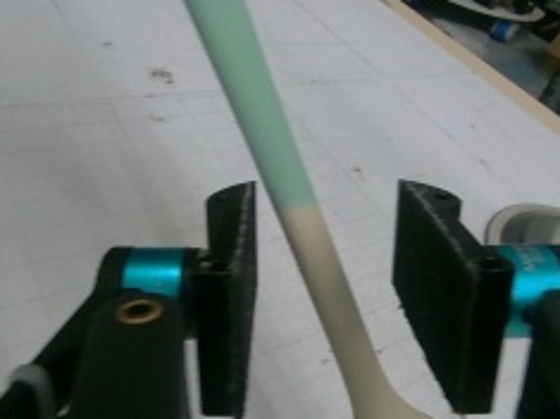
Given the spot at (x=46, y=260) and the spot at (x=141, y=277), return the one farther from the camera.
a. the spot at (x=141, y=277)
b. the spot at (x=46, y=260)
b
Given the spot at (x=225, y=401) and the spot at (x=537, y=89), return the one farther from the camera.
a. the spot at (x=537, y=89)
b. the spot at (x=225, y=401)
a
Given the spot at (x=468, y=124) and the spot at (x=499, y=58), return the one farther from the camera.
a. the spot at (x=468, y=124)
b. the spot at (x=499, y=58)
b
